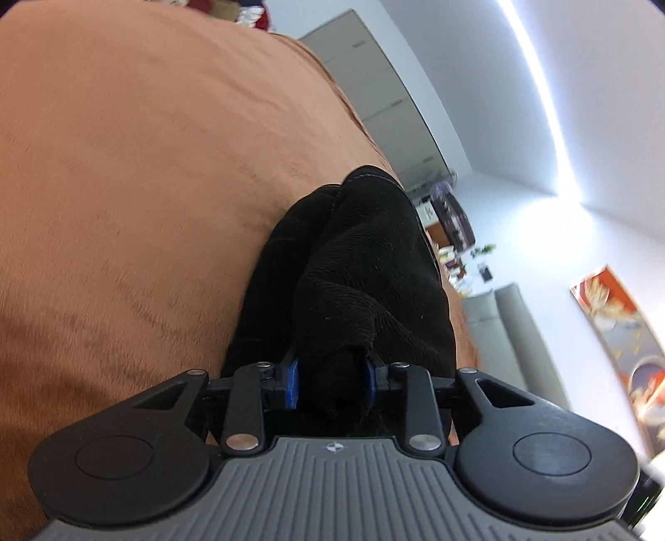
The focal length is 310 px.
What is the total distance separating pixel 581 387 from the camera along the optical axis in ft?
4.050

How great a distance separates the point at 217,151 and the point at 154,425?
237 mm

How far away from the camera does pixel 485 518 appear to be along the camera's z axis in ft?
0.135

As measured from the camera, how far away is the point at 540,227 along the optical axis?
2277 millimetres

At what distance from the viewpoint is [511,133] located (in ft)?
8.005

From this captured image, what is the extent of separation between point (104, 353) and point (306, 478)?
11.0cm

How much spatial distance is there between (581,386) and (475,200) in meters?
2.359

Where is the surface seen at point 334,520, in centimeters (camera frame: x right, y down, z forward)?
(0.0, 4.2, 4.4)

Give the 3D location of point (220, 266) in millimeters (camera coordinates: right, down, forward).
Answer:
(-76, -11, 196)

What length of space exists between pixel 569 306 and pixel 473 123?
226.4 centimetres

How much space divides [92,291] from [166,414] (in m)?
0.086

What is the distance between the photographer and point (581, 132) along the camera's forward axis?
1.636 m

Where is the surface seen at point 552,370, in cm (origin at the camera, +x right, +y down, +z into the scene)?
(117.8, 47.0, 133.5)

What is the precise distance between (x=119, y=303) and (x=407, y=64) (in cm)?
370.3

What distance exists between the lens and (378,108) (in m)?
2.991

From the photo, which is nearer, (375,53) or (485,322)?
(485,322)

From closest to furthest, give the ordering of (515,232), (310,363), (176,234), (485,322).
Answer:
(310,363) → (176,234) → (485,322) → (515,232)

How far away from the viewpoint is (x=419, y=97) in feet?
9.707

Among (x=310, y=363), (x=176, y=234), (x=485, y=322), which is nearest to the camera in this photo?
(x=310, y=363)

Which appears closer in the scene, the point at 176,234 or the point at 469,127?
the point at 176,234

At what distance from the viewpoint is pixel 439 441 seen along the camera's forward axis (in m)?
0.062

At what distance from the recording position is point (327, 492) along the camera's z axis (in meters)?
0.050

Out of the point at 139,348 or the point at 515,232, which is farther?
the point at 515,232
